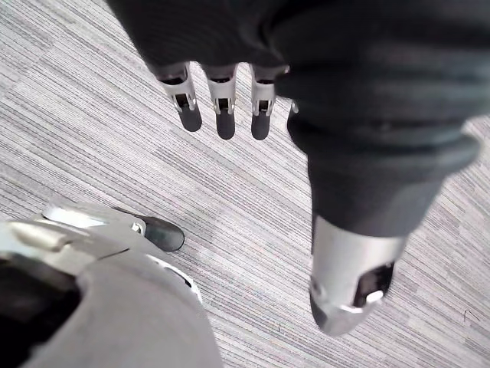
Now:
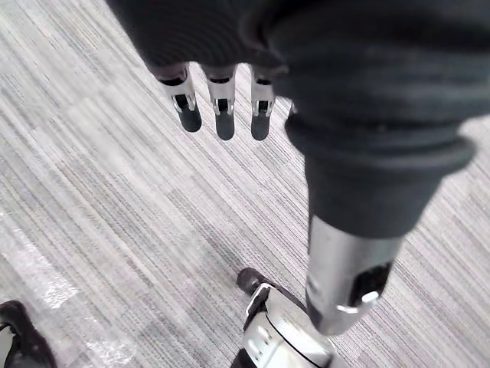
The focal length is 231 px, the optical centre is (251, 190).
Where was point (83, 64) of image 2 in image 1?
[22, 37]
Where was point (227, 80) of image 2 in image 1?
on the gripper
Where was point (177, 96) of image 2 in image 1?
on the gripper
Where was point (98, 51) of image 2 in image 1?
[33, 18]
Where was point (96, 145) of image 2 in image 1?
[70, 123]
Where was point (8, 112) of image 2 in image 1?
out of view
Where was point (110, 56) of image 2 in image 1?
[48, 20]
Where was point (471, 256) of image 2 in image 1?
hidden
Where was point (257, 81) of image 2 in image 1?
on the gripper
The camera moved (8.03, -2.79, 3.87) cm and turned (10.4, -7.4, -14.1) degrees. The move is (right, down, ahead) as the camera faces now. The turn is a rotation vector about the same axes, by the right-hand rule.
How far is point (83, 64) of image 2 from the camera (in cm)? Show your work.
Same point in image 1: (22, 37)
Lens distortion: too large to triangulate
Depth by eye ≈ 63.6 cm
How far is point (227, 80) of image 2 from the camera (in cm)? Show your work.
Same point in image 1: it moves with the camera, so can't triangulate
Depth by eye ≈ 13.8 cm
